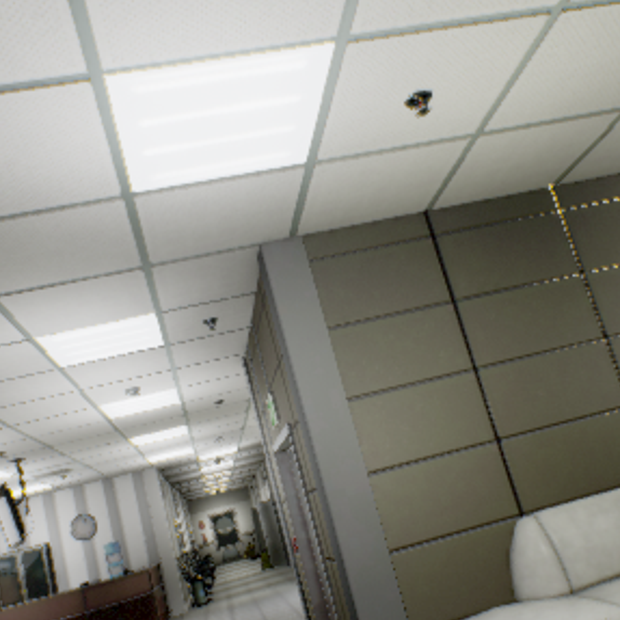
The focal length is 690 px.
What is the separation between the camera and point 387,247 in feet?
16.1

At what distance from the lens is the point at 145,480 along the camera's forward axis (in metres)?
15.6

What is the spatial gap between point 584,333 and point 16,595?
532 inches

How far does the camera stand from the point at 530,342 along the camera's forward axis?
482 cm

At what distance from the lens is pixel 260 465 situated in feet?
76.5

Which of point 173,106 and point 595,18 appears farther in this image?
point 595,18

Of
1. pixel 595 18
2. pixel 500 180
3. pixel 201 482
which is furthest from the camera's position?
pixel 201 482

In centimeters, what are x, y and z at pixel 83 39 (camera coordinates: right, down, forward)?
(-82, -96, 257)

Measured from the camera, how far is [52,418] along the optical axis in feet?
26.8

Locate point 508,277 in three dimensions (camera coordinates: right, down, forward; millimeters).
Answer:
(1408, -210, 4952)

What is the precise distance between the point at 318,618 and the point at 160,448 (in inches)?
289

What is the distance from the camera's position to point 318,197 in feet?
14.2

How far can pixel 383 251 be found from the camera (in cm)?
489

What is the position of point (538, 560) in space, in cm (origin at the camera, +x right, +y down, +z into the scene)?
(140, 155, 415)

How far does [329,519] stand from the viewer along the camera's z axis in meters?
4.33

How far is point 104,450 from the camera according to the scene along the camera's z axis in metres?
11.5

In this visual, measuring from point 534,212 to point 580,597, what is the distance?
2.66 meters

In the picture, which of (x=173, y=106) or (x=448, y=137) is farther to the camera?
(x=448, y=137)

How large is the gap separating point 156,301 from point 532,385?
9.31ft

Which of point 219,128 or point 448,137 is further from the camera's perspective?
point 448,137

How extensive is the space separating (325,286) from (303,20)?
2207 millimetres

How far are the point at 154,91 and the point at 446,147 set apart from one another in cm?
188

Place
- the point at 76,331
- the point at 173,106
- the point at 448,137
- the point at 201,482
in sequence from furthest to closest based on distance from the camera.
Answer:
the point at 201,482 > the point at 76,331 > the point at 448,137 > the point at 173,106
